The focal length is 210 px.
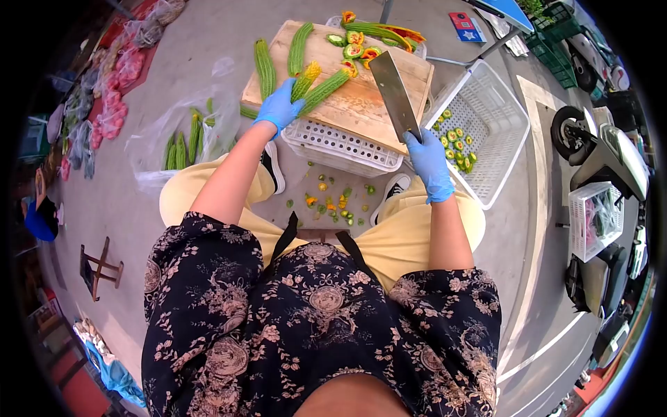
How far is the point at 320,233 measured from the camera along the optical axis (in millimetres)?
887

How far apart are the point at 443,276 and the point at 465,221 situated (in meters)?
0.17

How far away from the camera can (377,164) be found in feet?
1.88

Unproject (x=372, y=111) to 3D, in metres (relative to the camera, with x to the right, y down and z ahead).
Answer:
(0.092, -0.300, 0.512)

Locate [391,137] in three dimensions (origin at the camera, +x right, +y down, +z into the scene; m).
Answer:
(0.142, -0.229, 0.526)

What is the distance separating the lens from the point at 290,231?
0.52m

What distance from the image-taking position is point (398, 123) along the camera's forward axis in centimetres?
37.8

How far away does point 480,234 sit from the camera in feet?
1.34

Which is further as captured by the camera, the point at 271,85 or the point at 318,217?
the point at 318,217

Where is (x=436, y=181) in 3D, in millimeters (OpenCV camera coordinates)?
(159, -68, 318)

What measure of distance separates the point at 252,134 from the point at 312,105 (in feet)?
0.80

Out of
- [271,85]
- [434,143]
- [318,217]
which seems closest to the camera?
[434,143]

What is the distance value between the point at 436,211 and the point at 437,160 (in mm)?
88

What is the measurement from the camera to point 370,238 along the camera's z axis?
0.51 meters

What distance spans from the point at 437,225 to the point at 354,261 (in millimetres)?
176

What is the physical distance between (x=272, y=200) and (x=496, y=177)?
3.058 ft

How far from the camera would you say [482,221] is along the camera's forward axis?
0.40m

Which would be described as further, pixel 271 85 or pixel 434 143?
pixel 271 85

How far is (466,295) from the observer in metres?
0.30

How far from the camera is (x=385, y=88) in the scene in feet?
1.13

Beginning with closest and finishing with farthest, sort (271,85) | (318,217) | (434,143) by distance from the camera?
(434,143), (271,85), (318,217)

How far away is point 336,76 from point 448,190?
40.6 cm

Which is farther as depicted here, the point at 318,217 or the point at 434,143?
the point at 318,217
